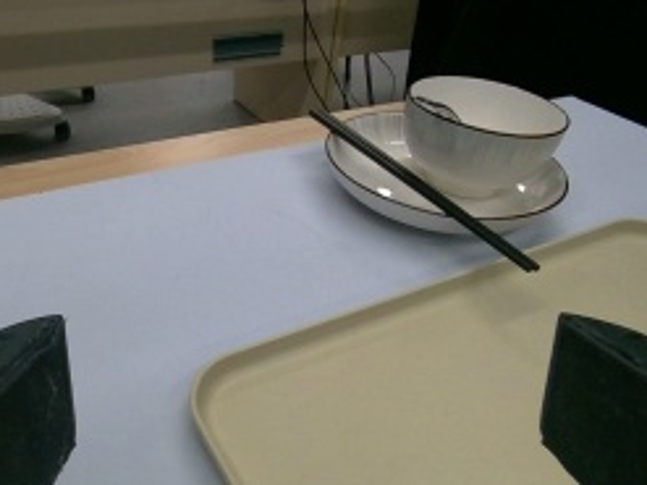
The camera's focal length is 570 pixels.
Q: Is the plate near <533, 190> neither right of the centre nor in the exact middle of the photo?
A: no
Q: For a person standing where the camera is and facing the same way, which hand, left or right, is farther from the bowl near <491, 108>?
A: left
